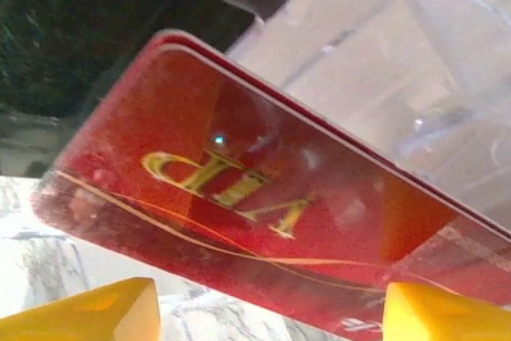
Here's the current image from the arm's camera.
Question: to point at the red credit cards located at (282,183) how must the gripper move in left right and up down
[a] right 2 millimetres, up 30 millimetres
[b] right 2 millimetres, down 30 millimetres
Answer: [a] right 2 millimetres, up 30 millimetres

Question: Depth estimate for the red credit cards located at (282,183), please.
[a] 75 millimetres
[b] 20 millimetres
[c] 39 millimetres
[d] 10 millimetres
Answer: [a] 75 millimetres

